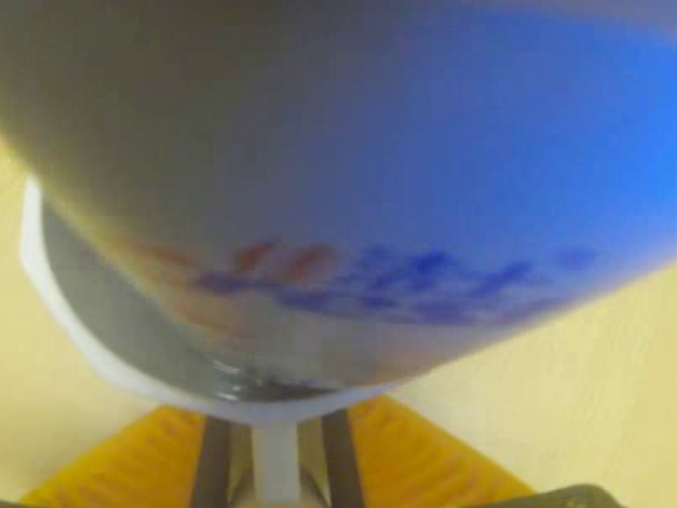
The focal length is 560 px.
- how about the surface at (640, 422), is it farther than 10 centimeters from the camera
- yes
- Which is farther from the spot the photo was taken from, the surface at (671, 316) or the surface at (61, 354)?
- the surface at (671, 316)
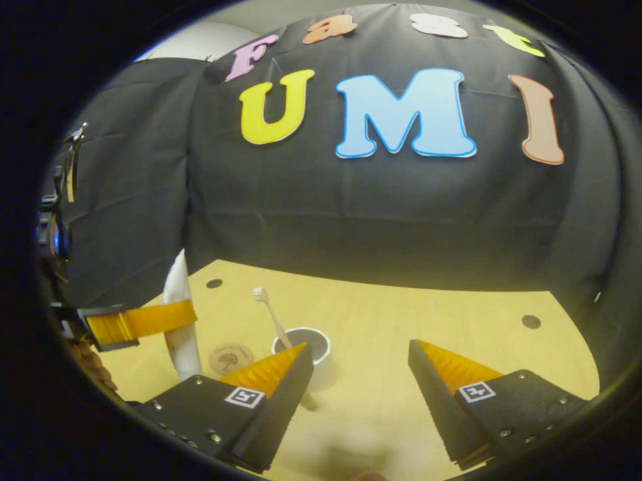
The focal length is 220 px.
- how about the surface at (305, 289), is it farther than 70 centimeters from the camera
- no
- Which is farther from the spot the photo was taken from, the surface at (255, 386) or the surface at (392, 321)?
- the surface at (392, 321)
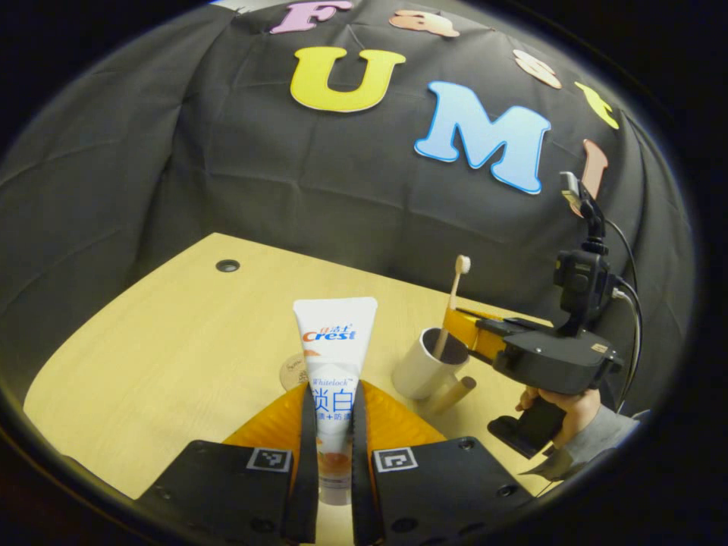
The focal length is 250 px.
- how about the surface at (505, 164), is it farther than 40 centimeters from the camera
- yes
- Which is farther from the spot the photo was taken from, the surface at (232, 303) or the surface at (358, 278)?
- the surface at (358, 278)
